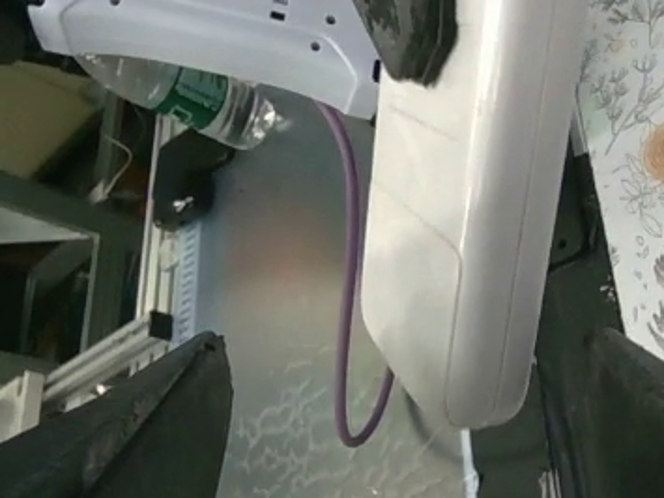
distance from the point at (636,317) to the point at (522,362)?
(A) 0.544 m
(B) 0.358 m
(C) 0.155 m
(D) 0.235 m
B
is the point at (129,281) closer than 1.3 m to the camera
(A) Yes
(B) No
B
What's the as-the-crow-flies distance from the point at (27,42) to the point at (591,163)?
(A) 0.626 m
(B) 0.346 m
B
How far back from the lens is the point at (591,163)?
(A) 1.857 m
(B) 0.517 m
(C) 0.980 m
(D) 0.273 m
B
